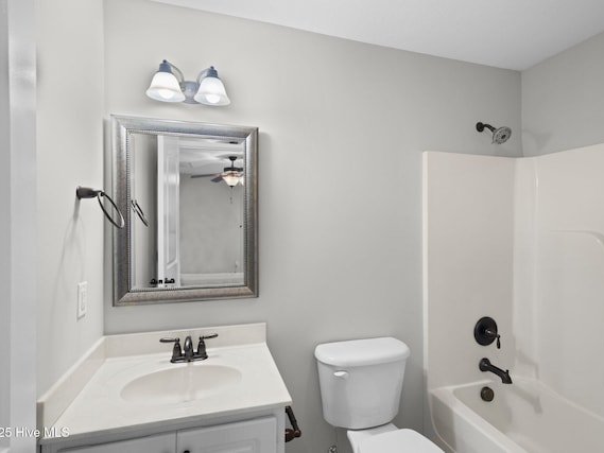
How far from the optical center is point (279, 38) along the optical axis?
5.68ft

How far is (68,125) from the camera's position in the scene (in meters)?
1.17

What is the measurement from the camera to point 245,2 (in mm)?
1563

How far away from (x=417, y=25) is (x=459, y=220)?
3.52ft

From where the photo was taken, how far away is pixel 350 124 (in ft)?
6.00

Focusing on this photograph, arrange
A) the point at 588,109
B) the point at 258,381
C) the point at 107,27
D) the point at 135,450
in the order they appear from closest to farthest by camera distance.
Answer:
1. the point at 135,450
2. the point at 258,381
3. the point at 107,27
4. the point at 588,109

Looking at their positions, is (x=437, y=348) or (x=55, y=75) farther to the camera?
(x=437, y=348)

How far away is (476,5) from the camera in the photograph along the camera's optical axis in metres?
1.56

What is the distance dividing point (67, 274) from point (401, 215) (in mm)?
1560

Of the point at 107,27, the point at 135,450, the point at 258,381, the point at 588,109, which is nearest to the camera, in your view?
the point at 135,450

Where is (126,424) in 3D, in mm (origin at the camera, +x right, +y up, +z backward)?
(-518, -589, -1031)

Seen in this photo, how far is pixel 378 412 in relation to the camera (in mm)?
1669

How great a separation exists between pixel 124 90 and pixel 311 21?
0.94 m

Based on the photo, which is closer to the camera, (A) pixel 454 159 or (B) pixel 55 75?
(B) pixel 55 75

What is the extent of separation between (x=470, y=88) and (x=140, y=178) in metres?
1.93

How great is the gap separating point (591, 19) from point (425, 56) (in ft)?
2.57

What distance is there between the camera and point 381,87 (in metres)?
1.88

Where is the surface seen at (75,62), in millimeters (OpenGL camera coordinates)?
(-796, 580, -1231)

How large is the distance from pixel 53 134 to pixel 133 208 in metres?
0.52

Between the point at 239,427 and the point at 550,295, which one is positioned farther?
the point at 550,295

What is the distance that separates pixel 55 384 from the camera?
42.4 inches

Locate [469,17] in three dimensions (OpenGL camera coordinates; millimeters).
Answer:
(818, 1018, -1642)

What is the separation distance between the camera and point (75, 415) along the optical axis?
109cm
